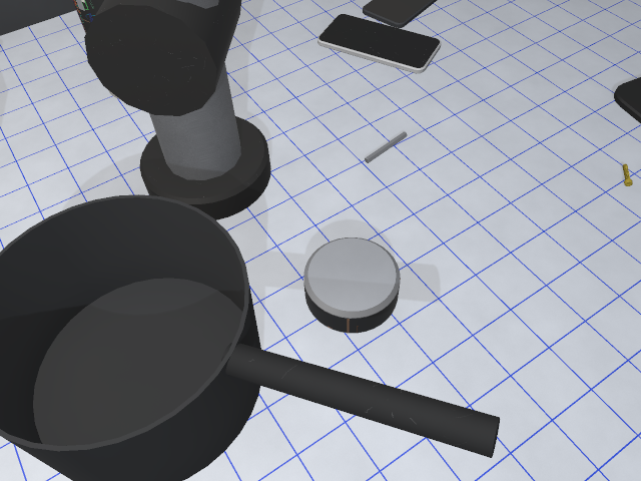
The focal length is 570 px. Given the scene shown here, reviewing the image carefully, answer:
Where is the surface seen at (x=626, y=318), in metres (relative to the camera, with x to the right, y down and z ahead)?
(0.270, 0.069, 0.502)

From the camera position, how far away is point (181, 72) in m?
0.446

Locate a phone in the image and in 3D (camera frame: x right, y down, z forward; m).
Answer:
(380, 43), at (0.078, -0.258, 0.747)

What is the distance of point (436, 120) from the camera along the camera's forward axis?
2.183 feet

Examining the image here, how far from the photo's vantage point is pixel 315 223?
577 millimetres

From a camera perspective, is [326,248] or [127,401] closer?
[127,401]

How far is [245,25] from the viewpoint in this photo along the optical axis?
0.796 m

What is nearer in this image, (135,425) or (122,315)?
(135,425)

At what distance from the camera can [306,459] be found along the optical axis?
0.437 metres

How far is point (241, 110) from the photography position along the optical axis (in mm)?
686

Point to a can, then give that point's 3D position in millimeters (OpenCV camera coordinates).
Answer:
[352, 285], at (27, 38, 490)

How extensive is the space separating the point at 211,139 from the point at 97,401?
0.819ft

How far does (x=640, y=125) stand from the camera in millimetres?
650

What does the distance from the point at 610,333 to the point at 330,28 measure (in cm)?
51.8

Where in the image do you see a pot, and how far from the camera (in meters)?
[148,341], 0.498 meters

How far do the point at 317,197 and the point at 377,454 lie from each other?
0.878 ft

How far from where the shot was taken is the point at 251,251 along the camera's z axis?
55.9 cm

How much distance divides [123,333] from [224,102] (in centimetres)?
22.7

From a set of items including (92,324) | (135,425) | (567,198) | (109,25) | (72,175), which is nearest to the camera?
(109,25)

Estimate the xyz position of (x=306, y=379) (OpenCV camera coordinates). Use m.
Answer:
(-0.008, 0.084, 0.344)
